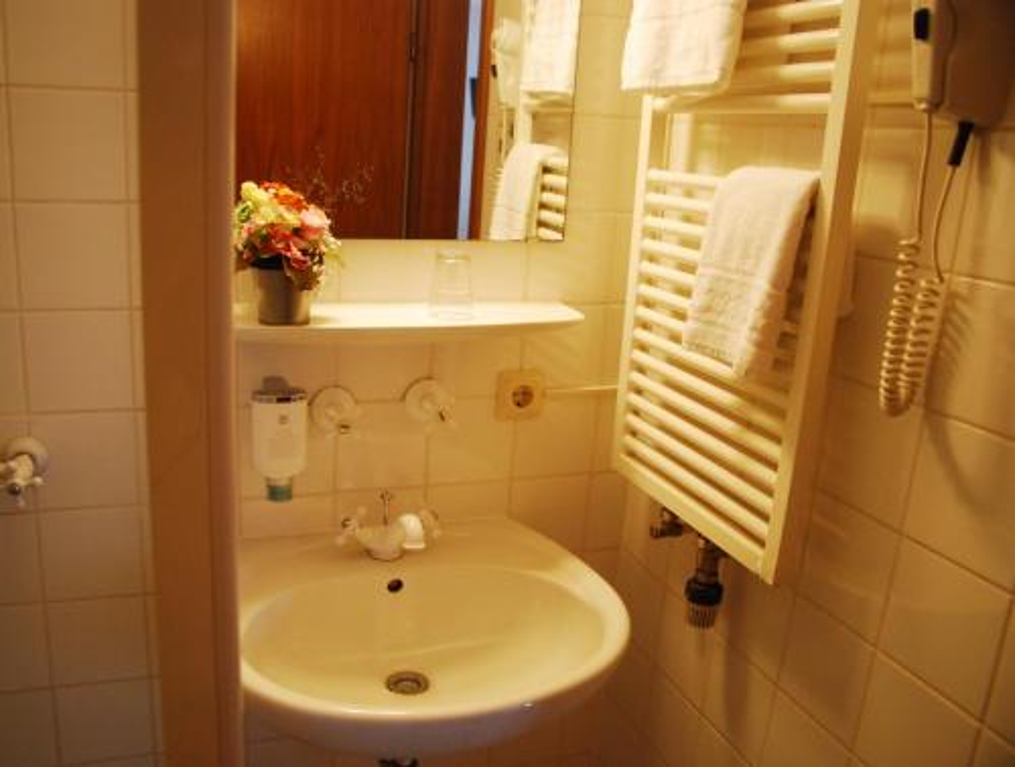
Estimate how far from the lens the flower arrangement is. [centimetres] 180
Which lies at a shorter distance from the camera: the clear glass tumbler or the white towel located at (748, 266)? white towel
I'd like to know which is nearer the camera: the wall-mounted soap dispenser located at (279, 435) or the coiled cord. coiled cord
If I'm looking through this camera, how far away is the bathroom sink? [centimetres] 202
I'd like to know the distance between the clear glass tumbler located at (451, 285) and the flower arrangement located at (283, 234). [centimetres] 30
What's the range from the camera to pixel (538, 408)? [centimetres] 214
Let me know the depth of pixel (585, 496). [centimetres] 223
